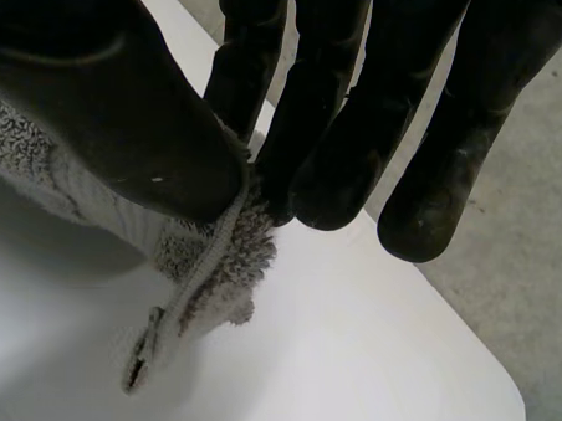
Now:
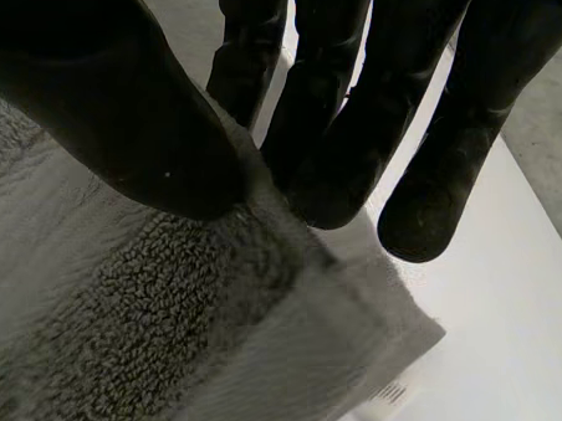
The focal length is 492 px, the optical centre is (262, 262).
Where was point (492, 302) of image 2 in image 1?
[321, 257]
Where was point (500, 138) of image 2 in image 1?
hidden
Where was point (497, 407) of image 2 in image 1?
[348, 335]
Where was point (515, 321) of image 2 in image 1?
[341, 268]
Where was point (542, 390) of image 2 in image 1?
[375, 315]
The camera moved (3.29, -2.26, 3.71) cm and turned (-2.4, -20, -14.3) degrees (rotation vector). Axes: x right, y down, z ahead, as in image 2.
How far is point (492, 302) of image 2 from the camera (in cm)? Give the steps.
Match in image 1: (321, 257)
Lens distortion: small
Corrected for the turn = (321, 257) rotated by (2.4, 20, 14.3) degrees = (511, 274)
Parallax in y = 274 - 302 = -28 px
Pixels from centre = 274 - 262 = 12 px
Depth = (focal length × move down - pixels from centre × move ahead) / parallax = (492 × (-2.26) - 12 × 3.71) / (-28) = (-1111.92 - 44.52) / (-28) = -1156.44 / (-28) = 41.3 cm
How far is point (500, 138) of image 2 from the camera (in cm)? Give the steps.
Match in image 1: hidden, so can't triangulate
Estimated depth ≈ 55.7 cm
